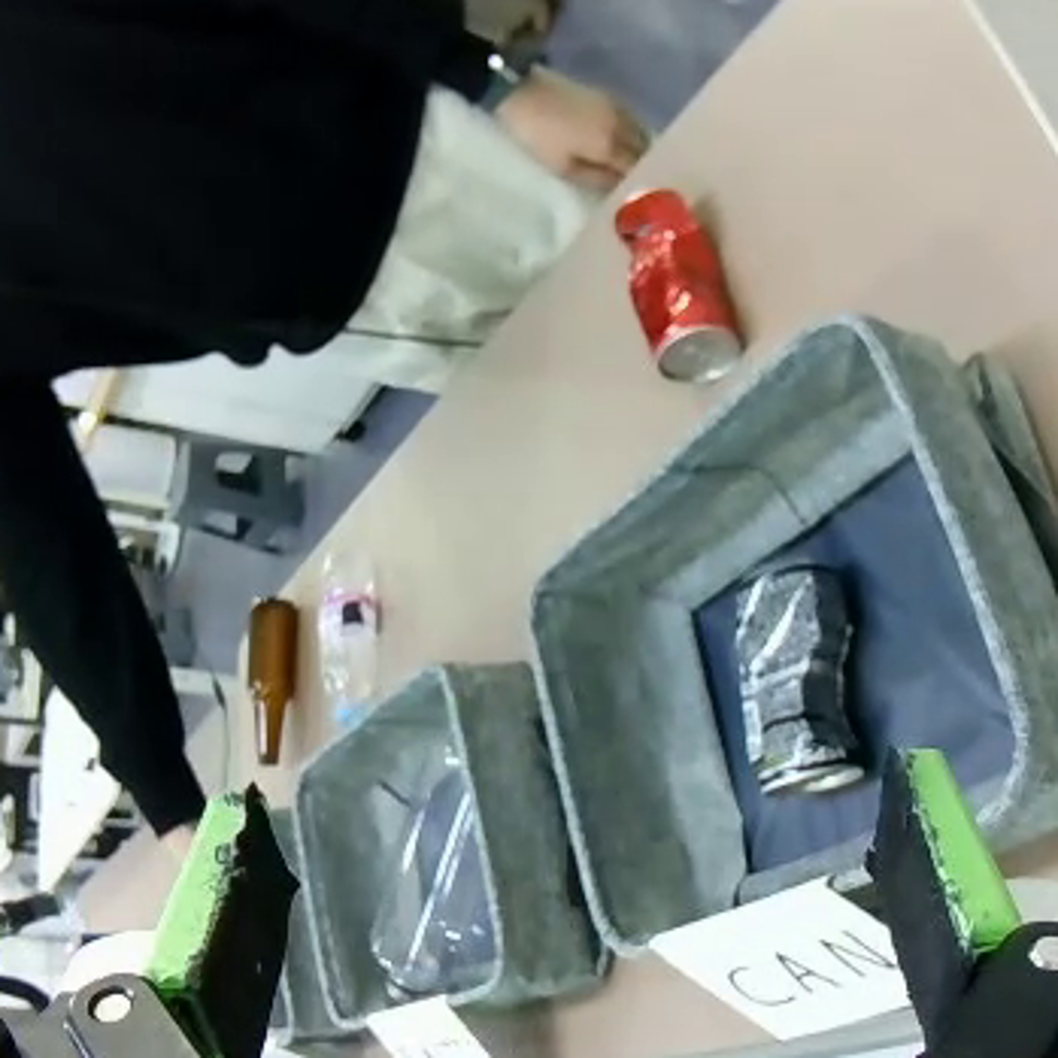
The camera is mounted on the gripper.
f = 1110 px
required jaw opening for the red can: 56 mm
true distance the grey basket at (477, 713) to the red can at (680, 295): 288 mm
